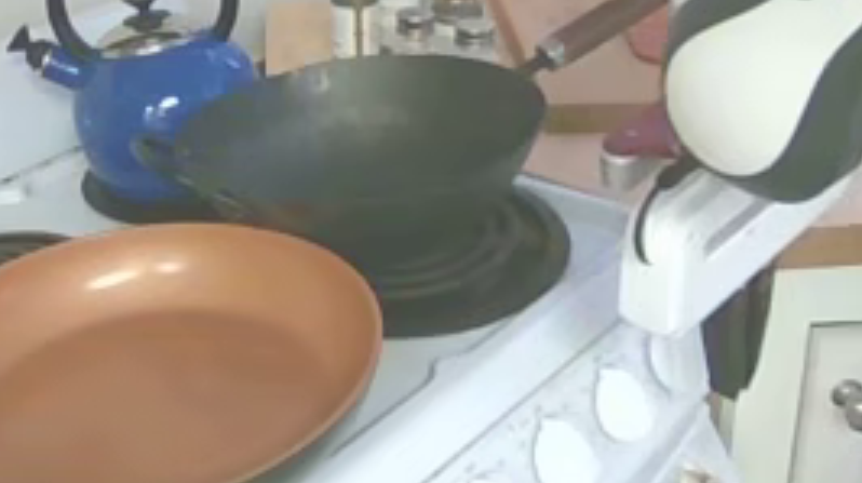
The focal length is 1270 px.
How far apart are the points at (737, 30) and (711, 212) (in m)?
0.167
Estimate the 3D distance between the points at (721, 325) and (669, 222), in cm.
13.1
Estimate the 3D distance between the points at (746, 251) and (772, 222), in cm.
2.8
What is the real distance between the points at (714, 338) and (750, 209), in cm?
10.2
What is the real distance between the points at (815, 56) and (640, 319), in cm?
22.3
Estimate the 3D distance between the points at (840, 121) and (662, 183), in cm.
15.0
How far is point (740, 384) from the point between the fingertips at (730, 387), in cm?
2.0
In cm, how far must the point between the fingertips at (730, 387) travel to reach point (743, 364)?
3.1
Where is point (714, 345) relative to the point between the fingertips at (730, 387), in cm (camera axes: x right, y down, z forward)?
-1.8, -3.0, -2.1
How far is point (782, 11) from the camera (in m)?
0.506
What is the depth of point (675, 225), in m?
0.650
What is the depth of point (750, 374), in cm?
76.6
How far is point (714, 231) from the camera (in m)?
0.675
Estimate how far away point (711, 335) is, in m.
0.756
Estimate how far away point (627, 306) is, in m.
0.680
